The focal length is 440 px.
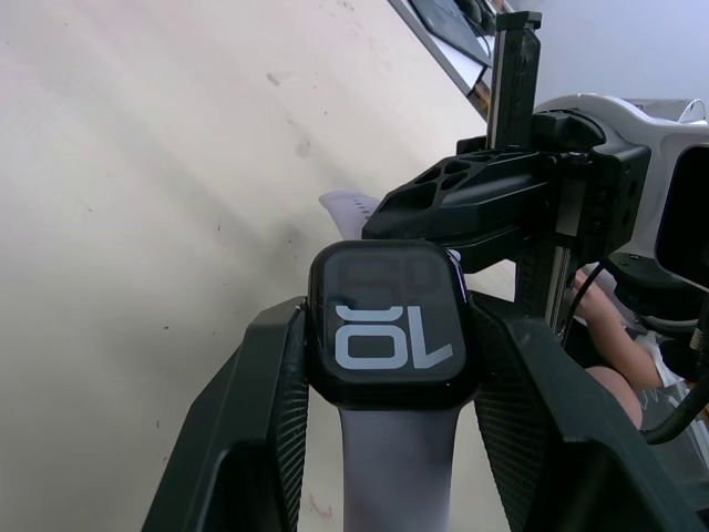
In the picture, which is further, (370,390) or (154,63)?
(154,63)

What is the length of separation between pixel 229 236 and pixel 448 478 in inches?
5.79

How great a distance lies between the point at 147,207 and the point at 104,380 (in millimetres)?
73

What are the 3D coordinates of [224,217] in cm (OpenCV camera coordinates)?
(-6.0, -2.2, 20.3)

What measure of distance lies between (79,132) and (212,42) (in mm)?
116

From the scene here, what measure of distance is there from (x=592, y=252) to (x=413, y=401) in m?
0.10

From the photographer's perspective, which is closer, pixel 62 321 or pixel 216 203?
pixel 62 321

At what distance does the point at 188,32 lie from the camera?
24.5 cm

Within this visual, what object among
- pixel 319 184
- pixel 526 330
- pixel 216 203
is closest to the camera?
pixel 526 330

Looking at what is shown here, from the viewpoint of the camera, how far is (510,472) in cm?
7.2

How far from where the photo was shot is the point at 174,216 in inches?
7.28

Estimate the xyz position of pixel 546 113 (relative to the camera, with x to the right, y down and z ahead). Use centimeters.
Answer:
(7.1, -5.6, 16.0)

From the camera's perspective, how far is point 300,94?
0.29 m

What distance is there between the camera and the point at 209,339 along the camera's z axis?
170 millimetres

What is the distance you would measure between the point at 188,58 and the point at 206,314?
0.15 metres

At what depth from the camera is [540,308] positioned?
161 mm

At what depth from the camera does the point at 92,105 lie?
0.18 m

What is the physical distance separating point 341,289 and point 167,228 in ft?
0.39

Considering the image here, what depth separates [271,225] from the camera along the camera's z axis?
222 millimetres

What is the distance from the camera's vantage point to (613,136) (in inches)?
5.93

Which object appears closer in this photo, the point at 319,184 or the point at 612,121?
the point at 612,121

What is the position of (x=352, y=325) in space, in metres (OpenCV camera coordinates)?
(0.000, 0.012, 0.085)

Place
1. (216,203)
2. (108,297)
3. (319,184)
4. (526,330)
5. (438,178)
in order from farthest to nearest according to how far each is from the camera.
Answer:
1. (319,184)
2. (216,203)
3. (108,297)
4. (438,178)
5. (526,330)
